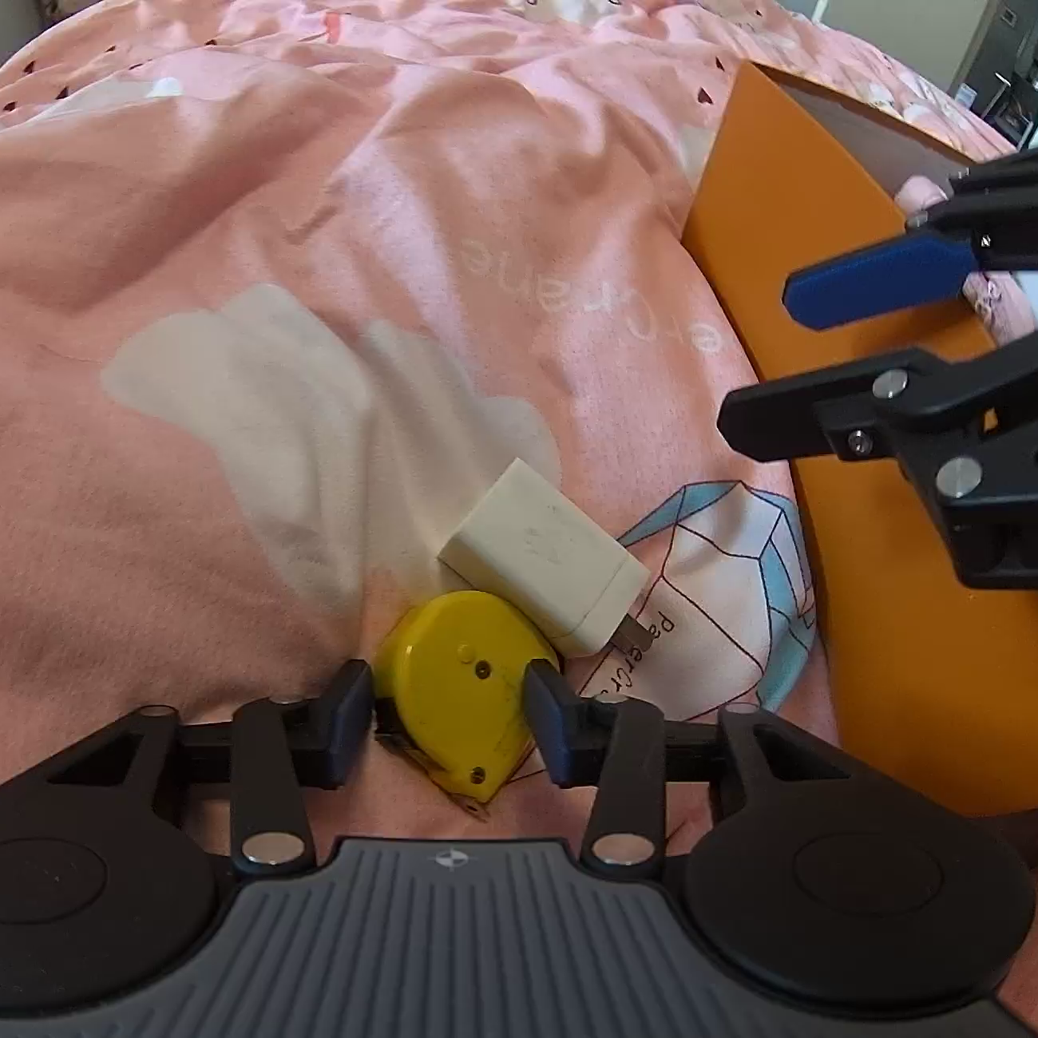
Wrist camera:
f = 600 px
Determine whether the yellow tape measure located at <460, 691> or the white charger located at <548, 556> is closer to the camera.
the yellow tape measure
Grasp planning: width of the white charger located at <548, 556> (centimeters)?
3.5 cm
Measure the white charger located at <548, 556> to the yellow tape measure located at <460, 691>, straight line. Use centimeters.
5.0 cm
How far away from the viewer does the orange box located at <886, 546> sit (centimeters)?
15.4 cm
